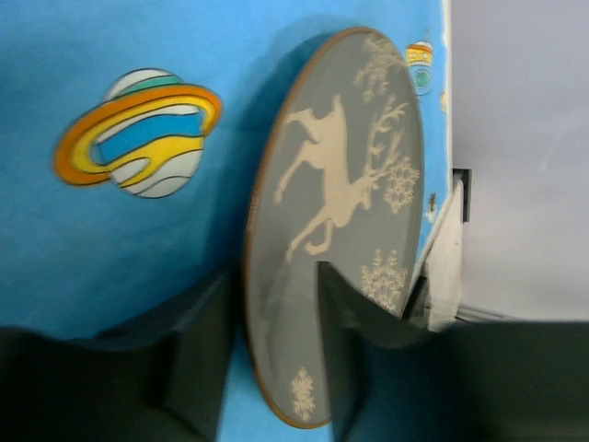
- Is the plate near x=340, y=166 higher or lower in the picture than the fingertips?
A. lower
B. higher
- B
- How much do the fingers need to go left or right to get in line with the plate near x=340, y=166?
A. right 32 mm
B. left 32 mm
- A
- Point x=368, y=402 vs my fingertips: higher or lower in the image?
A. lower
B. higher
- A
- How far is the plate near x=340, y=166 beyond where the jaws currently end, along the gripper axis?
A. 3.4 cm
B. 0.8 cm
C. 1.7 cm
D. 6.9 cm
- D
